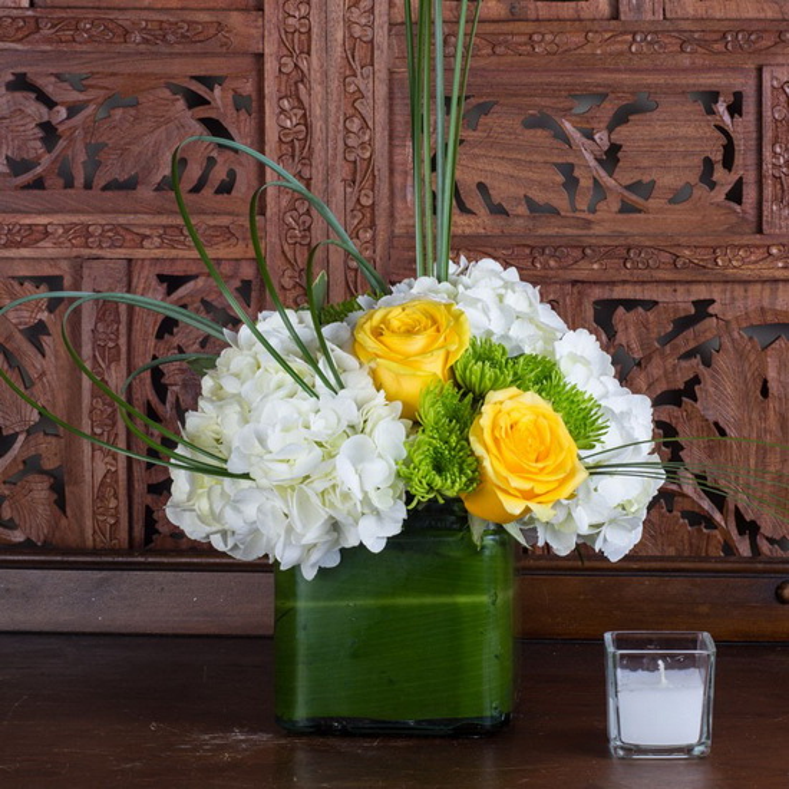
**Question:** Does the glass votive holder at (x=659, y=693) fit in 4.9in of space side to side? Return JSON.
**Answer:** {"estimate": true}

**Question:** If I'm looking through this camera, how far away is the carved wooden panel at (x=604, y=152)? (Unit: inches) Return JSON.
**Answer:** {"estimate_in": 50.2}

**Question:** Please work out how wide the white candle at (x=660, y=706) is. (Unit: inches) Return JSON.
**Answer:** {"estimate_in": 1.7}

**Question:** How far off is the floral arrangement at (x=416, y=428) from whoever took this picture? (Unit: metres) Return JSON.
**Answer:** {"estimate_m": 0.924}

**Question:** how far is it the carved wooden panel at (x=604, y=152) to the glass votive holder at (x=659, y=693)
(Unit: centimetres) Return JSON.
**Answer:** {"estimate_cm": 48.5}

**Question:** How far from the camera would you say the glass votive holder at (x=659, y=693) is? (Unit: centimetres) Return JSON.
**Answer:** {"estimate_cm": 91.8}

